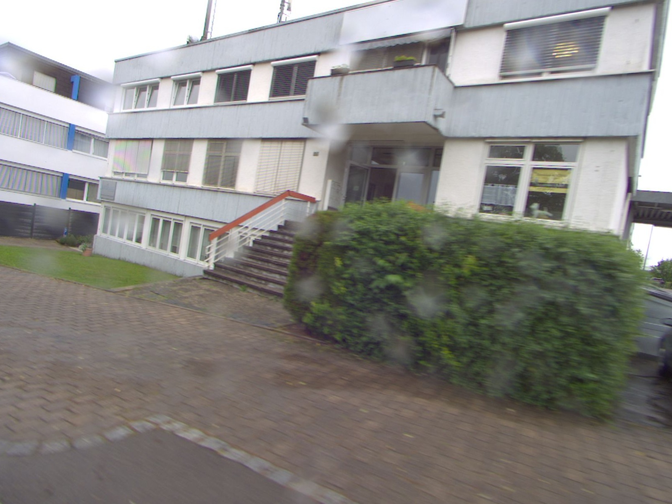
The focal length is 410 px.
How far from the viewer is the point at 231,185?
642 inches

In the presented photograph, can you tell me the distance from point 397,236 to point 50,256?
16.8 metres

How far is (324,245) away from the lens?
20.6 ft

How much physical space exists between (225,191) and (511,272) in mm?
13105

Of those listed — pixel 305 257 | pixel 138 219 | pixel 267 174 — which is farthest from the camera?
pixel 138 219

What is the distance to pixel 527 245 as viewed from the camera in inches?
198

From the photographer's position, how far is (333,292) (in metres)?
6.14

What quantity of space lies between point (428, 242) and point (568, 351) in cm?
201

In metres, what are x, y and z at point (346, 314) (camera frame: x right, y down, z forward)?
(0.15, 0.89, 6.05)

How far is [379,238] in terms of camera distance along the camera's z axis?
5.85 metres

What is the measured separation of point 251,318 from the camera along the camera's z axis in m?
7.27

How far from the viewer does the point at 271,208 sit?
577 inches

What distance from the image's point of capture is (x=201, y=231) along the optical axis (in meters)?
17.2

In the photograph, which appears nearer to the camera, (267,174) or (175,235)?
(267,174)

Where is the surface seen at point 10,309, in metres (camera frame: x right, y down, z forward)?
(-4.98, 0.84, 6.18)

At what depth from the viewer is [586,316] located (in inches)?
184

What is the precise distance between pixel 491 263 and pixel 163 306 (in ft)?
19.1

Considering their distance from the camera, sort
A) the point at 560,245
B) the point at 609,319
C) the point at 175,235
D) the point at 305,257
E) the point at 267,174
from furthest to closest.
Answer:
the point at 175,235, the point at 267,174, the point at 305,257, the point at 560,245, the point at 609,319

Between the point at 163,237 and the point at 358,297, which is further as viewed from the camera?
the point at 163,237

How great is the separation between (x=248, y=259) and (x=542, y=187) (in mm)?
7469

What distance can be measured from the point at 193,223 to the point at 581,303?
15.7 m

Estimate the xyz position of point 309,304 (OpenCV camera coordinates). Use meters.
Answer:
(-0.41, 0.78, 6.32)

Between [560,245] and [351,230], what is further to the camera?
[351,230]
